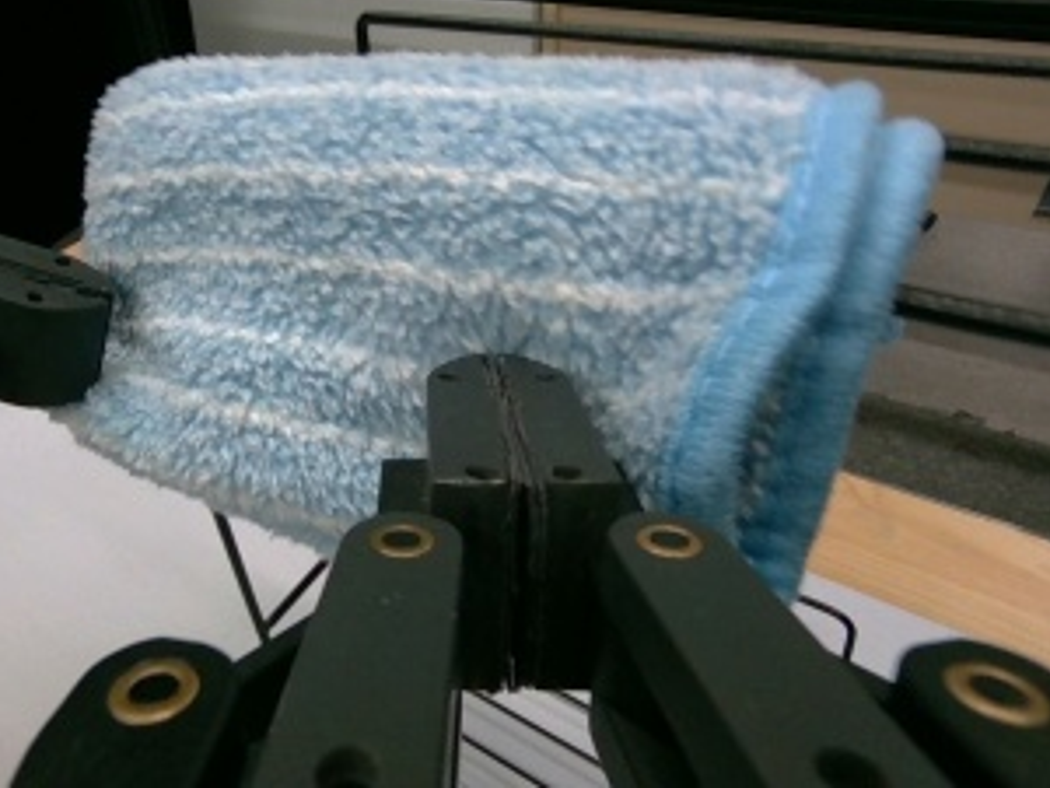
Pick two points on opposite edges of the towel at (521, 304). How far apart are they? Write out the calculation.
Real size ≈ 14.2 cm
Edges: (96, 263), (884, 340)
Size in the image = √((884 - 96)² + (340 - 263)²) = 792 px
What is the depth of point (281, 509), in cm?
13.8
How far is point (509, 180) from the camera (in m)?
0.12
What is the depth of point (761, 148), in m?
0.11
